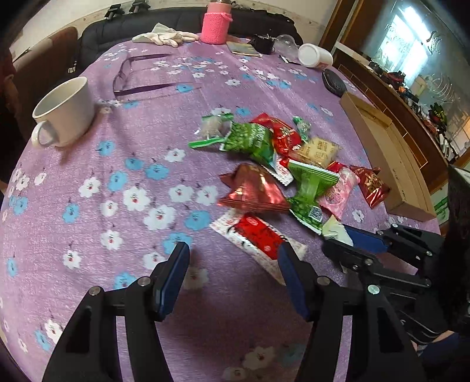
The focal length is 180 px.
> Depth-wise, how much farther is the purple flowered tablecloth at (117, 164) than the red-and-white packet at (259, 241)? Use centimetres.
Around 2.0 centimetres.
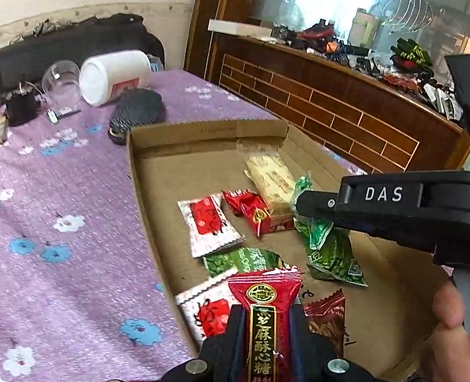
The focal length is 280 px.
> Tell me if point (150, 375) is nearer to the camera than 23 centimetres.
Yep.
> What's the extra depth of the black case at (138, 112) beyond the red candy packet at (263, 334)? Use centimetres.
Around 22.4 centimetres.
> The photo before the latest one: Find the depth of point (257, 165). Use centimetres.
Around 18.8 centimetres.
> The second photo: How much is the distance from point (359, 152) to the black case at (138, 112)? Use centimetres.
Around 76.4 centimetres.
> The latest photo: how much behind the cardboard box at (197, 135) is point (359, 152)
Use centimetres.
Around 55.5 centimetres.
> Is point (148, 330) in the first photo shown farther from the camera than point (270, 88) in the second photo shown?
Nope.
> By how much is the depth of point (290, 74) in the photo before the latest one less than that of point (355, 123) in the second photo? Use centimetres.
49.2 centimetres.
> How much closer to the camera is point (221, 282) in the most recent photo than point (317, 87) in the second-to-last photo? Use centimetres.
20.7 centimetres.
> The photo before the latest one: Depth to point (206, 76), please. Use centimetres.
Around 26.7 centimetres.
